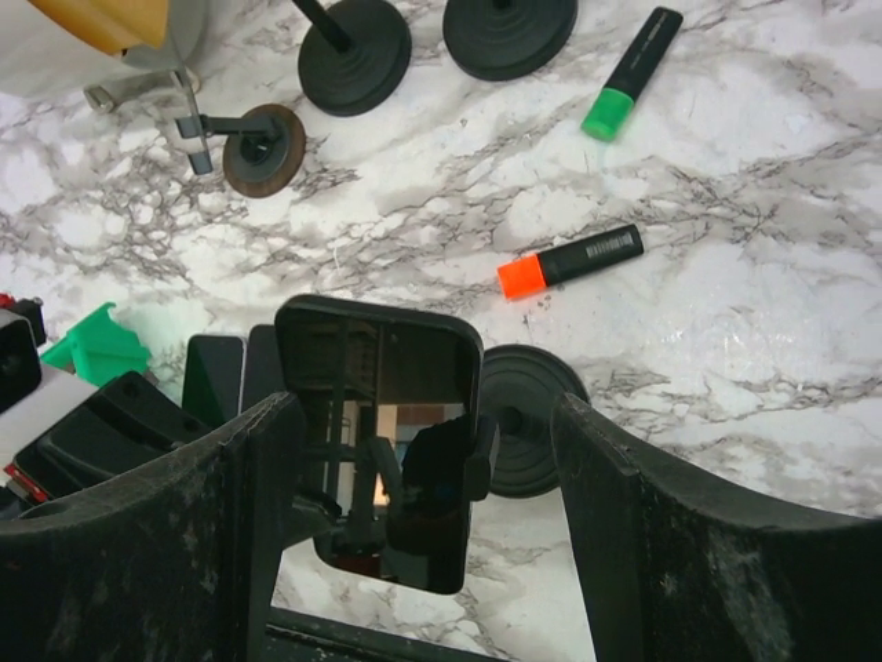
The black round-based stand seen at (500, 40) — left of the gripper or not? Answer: No
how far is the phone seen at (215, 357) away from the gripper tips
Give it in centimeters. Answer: Approximately 40.8 centimeters
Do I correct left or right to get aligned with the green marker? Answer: Right
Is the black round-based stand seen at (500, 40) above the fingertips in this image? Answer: Yes
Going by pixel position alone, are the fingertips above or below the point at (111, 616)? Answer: Above
